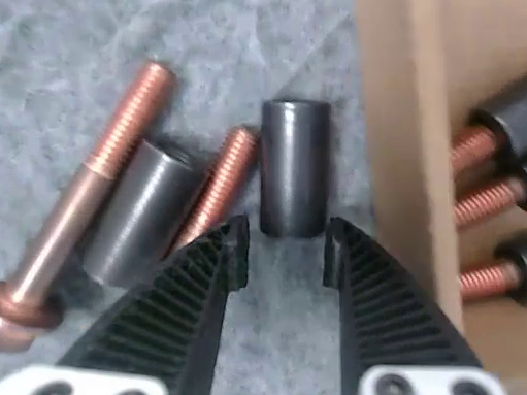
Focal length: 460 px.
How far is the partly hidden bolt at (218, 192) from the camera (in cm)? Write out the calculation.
Real size ≈ 1.0 cm
Endpoints: (204, 185), (235, 201)
Size in the image = √((235 - 204)² + (201 - 185)²) = 35 px
Distance from the camera = focal length · real size / size in the image = 460 · 1.0 / 35 = 13.1 cm
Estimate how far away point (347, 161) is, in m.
0.142
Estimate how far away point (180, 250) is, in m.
0.112
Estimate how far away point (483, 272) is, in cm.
14.5
